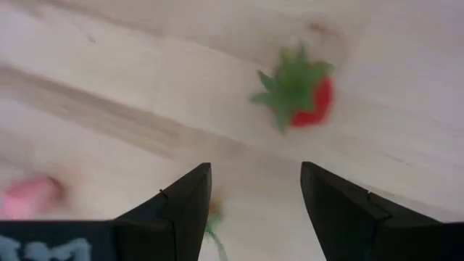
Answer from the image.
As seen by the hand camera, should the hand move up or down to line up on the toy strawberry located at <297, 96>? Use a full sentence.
In the gripper's camera frame, the direction toward the toy strawberry located at <297, 96> is up.
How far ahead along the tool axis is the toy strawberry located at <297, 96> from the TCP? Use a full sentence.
The remaining forward travel before the fingers are even with the toy strawberry located at <297, 96> is 3.3 centimeters.
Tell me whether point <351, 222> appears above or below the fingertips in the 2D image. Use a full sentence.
Point <351, 222> appears below the fingertips in the 2D image.
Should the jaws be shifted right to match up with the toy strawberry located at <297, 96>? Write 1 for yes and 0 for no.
1
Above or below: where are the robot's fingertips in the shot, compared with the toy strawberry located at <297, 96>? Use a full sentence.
The robot's fingertips appear below the toy strawberry located at <297, 96> in the shot.
